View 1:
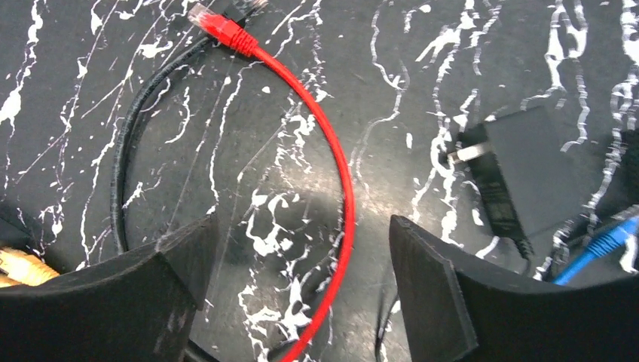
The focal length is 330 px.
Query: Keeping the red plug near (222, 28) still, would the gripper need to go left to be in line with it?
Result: Yes
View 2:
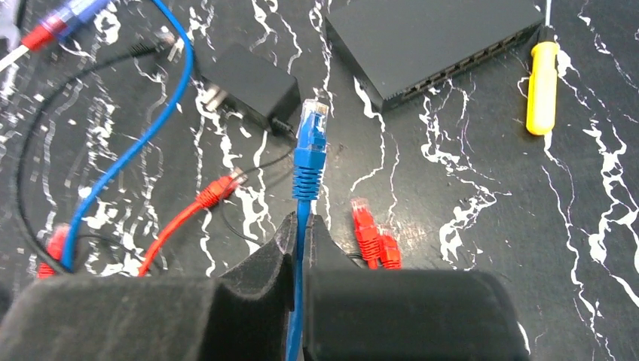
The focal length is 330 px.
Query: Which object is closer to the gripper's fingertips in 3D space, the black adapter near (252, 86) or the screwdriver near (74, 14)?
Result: black adapter
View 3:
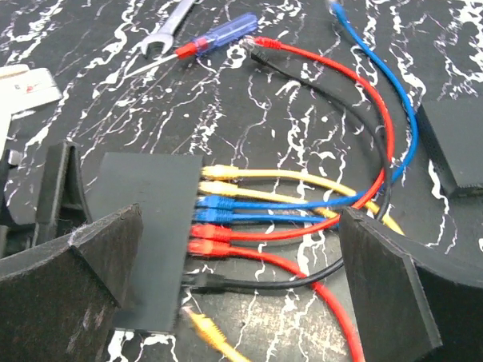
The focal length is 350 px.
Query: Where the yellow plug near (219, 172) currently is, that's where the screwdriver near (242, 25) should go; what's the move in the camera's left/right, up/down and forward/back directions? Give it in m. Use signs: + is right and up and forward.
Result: -0.018, -0.193, -0.119
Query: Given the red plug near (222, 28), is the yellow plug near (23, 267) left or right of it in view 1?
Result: left
